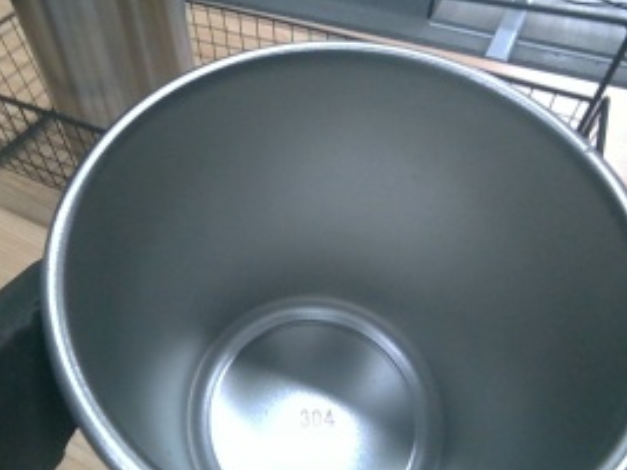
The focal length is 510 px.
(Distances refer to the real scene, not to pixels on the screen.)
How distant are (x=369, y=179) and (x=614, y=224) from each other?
4.1 centimetres

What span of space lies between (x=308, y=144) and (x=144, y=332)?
0.146 feet

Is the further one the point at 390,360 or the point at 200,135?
the point at 390,360

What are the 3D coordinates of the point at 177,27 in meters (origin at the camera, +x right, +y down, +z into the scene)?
(-0.074, -0.113, 0.274)

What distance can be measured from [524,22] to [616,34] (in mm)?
294

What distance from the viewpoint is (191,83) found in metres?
0.079

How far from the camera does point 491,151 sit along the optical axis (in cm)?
8.8

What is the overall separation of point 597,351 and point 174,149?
0.071 metres

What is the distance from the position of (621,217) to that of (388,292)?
1.94 inches

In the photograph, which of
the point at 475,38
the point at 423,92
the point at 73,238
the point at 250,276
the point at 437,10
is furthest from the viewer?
the point at 437,10

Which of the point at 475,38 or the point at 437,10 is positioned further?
the point at 437,10

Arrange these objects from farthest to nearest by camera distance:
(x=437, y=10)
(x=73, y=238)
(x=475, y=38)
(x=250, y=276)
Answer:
(x=437, y=10)
(x=475, y=38)
(x=250, y=276)
(x=73, y=238)

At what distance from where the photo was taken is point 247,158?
0.092 meters

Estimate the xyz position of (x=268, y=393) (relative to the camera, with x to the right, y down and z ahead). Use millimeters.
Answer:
(-10, 34, 109)

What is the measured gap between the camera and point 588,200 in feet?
0.257

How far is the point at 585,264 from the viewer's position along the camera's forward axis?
0.259ft

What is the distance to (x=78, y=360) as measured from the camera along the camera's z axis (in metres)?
0.059

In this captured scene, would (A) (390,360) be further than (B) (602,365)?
Yes

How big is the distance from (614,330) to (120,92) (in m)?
0.260

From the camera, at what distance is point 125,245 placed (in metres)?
0.080

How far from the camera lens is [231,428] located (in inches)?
4.06

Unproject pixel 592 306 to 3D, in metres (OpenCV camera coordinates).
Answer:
(0.041, 0.011, 0.077)

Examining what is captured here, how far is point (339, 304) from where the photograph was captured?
119 mm
